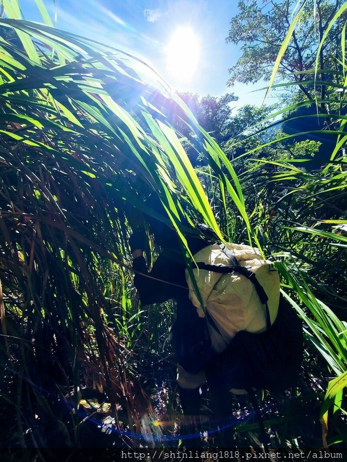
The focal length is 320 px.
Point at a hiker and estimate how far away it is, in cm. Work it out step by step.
Position in the image: (225, 322)
Endpoints: (153, 202), (264, 433)
Apparent span = sqrt((264 - 153)^2 + (433 - 202)^2) = 256 px
True span: about 100.2 cm
Distance from the camera = focal length * true span / apparent span = 320 * 100.2 / 256 = 125.2 cm
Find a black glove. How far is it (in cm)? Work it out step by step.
Position in the image: (140, 242)
Endpoints: (134, 230), (149, 263)
Apparent span = sqrt((149 - 134)^2 + (263 - 230)^2) = 36 px
True span: about 15.1 cm
Distance from the camera = focal length * true span / apparent span = 320 * 15.1 / 36 = 134.2 cm
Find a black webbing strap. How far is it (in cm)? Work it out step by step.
Position in the image: (241, 271)
Endpoints: (197, 261), (270, 321)
Apparent span = sqrt((270 - 197)^2 + (321 - 261)^2) = 94 px
True span: about 35.8 cm
Distance from the camera = focal length * true span / apparent span = 320 * 35.8 / 94 = 121.9 cm
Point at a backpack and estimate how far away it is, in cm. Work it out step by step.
Position in the image: (246, 320)
Endpoints: (218, 245), (272, 390)
Apparent span = sqrt((272 - 218)^2 + (390 - 245)^2) = 155 px
True span: about 59.4 cm
Distance from the camera = focal length * true span / apparent span = 320 * 59.4 / 155 = 122.6 cm
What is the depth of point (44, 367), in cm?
108.8
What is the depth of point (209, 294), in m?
1.22
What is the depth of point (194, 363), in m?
1.34
